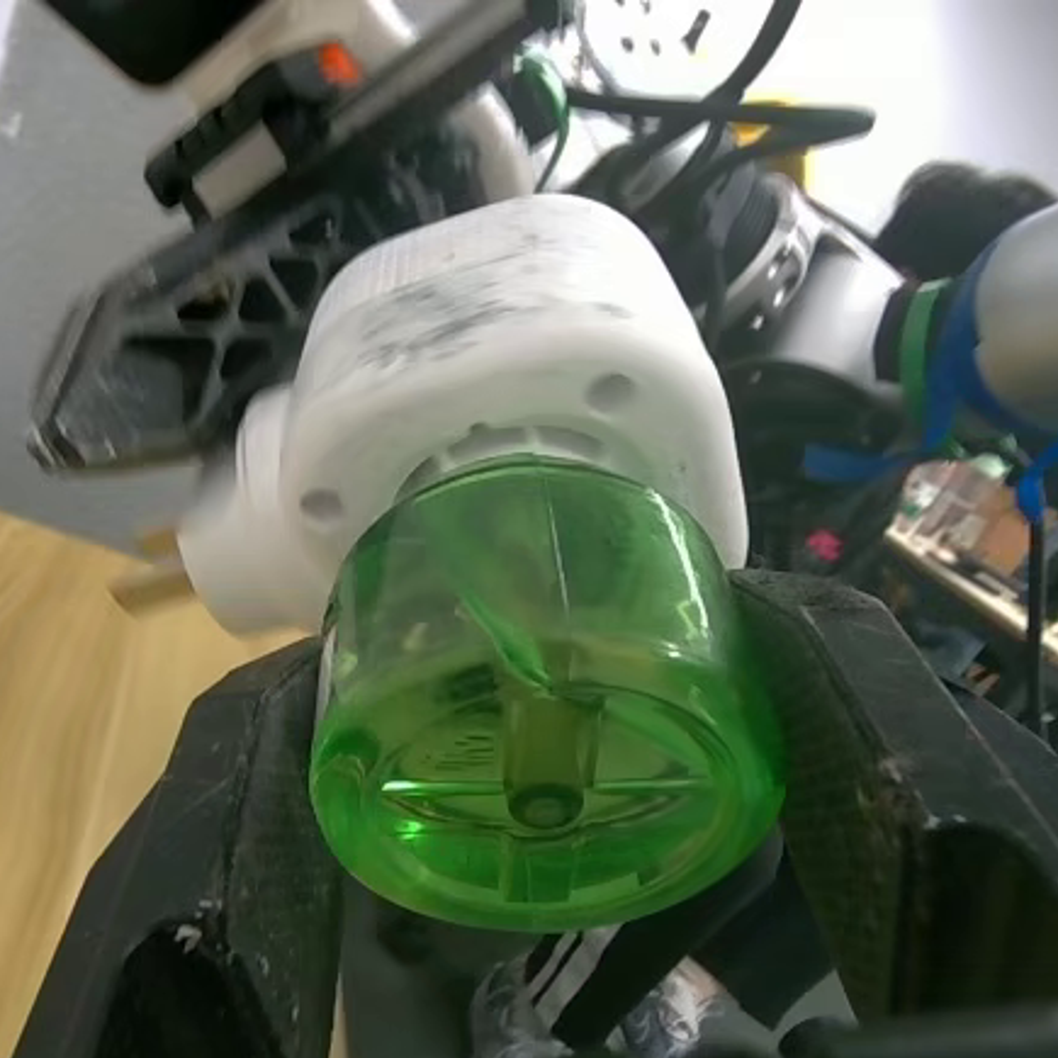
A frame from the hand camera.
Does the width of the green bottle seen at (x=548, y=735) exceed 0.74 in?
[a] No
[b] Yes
b
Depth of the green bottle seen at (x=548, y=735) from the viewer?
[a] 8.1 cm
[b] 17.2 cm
a
